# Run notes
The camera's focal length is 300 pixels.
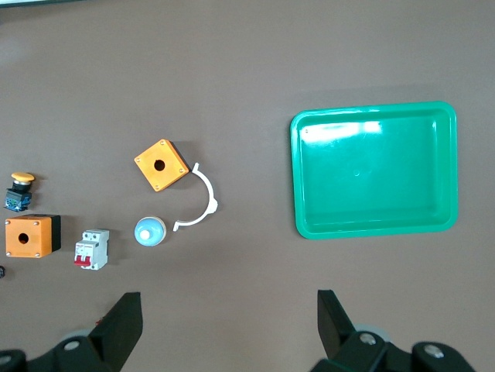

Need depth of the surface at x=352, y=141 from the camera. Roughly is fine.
The surface at x=352, y=141 has a depth from the camera of 25 inches.
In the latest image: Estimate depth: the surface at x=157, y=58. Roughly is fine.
The surface at x=157, y=58 appears at a camera distance of 25 inches.
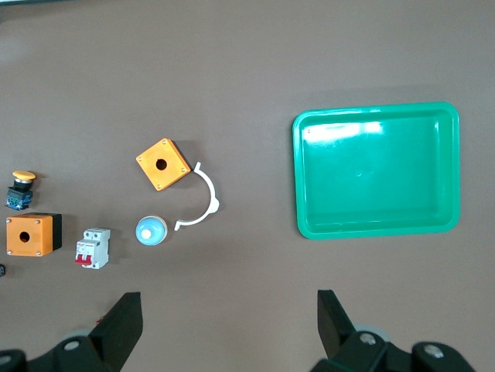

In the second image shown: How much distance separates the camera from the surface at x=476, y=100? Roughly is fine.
The camera is separated from the surface at x=476, y=100 by 24 inches.
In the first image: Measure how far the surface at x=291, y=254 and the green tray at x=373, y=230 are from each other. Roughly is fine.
The distance of the surface at x=291, y=254 from the green tray at x=373, y=230 is about 7 inches.
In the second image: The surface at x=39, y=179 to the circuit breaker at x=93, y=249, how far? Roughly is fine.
The surface at x=39, y=179 and the circuit breaker at x=93, y=249 sit about 8 inches from each other.
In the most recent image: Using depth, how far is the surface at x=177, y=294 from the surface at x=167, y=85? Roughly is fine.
The direct distance between the surface at x=177, y=294 and the surface at x=167, y=85 works out to 18 inches.
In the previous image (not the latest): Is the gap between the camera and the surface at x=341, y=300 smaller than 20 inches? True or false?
false
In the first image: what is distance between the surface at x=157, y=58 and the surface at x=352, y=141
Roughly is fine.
The surface at x=157, y=58 and the surface at x=352, y=141 are 17 inches apart.
